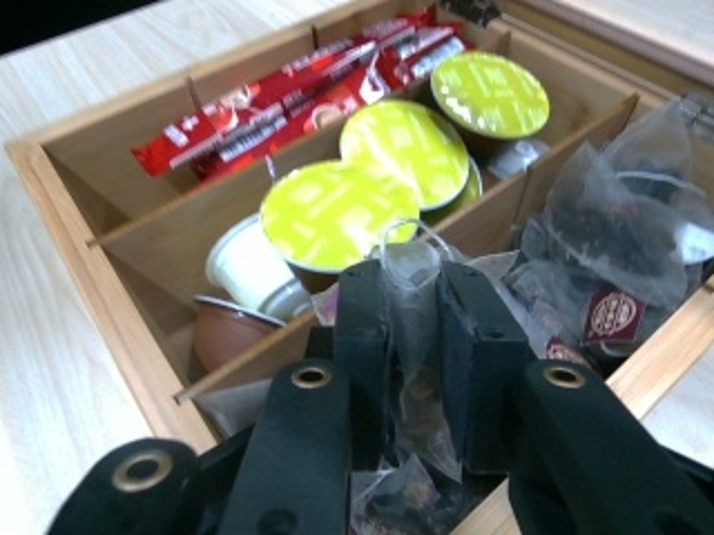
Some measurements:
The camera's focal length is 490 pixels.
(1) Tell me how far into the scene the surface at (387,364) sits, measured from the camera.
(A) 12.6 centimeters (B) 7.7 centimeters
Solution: B
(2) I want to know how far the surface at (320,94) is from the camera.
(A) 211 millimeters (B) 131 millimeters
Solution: A
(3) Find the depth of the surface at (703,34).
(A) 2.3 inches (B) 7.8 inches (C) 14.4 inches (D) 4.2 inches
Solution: C
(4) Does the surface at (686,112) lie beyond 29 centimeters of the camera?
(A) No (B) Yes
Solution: A
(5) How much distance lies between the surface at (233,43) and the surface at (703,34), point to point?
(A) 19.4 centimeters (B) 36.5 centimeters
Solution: B
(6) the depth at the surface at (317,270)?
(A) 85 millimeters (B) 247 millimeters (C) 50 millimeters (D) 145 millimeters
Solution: D
